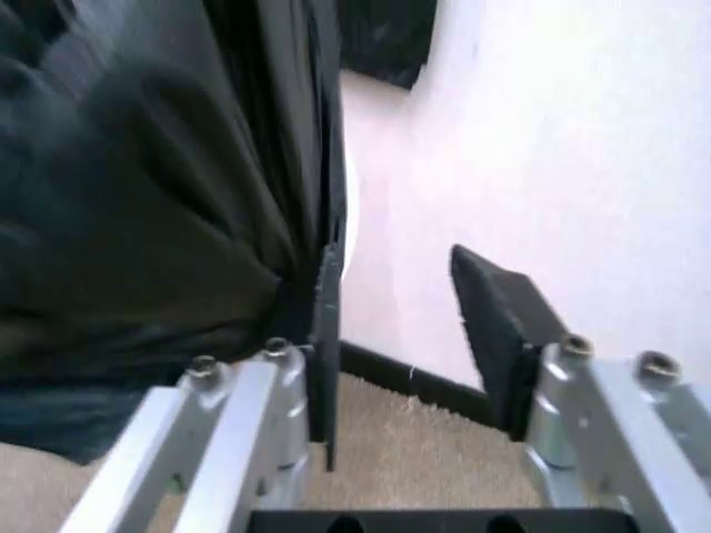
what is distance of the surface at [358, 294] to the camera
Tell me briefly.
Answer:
Approximately 614 mm.
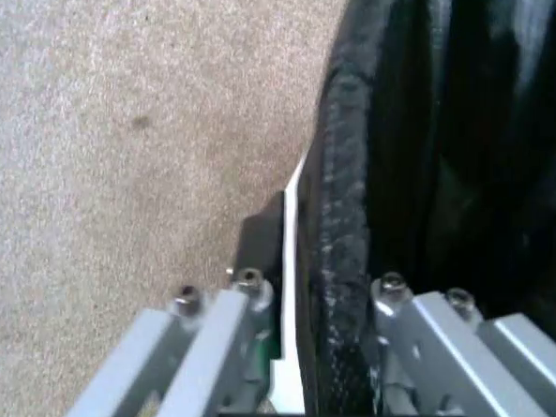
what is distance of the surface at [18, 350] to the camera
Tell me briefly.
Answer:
Approximately 261 mm.
